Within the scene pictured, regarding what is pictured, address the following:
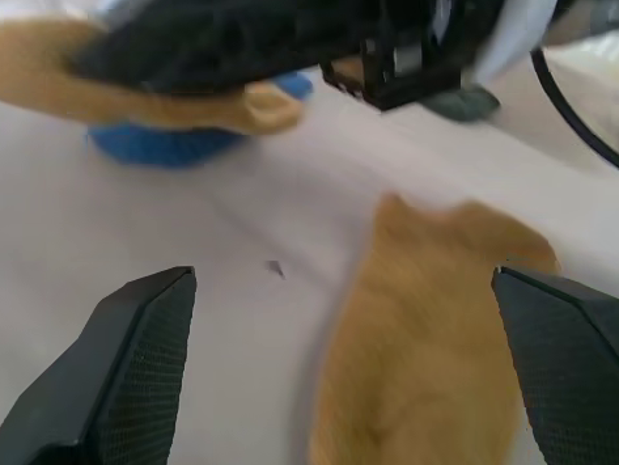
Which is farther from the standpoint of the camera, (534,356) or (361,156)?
(361,156)

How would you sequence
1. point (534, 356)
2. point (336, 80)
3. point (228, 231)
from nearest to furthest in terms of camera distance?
point (534, 356), point (336, 80), point (228, 231)

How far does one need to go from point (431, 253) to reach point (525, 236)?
0.06 m

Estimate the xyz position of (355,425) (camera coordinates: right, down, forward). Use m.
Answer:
(0.014, 0.058, 0.153)

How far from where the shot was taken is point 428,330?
0.19 metres

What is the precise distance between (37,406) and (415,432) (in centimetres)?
12.1

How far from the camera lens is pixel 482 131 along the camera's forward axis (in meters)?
0.38

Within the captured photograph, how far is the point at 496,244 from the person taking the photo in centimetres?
24.4

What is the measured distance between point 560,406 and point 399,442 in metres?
0.08

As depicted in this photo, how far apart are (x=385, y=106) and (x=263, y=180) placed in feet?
0.36

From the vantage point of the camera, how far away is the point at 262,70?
0.12m

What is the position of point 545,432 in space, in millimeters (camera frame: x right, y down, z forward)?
(39, 33, 84)

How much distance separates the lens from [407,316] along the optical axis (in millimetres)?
193

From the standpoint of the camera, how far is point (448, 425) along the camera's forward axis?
0.524ft

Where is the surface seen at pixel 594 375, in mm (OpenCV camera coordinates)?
(39, 20, 71)

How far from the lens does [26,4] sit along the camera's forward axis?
30.8cm

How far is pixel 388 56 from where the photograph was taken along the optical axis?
0.13 metres

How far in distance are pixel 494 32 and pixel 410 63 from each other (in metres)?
0.02

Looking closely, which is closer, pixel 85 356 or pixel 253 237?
pixel 85 356

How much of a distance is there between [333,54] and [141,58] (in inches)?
1.78

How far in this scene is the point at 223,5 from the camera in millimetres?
112

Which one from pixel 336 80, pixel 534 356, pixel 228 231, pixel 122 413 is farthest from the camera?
pixel 228 231

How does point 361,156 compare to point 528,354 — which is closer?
point 528,354
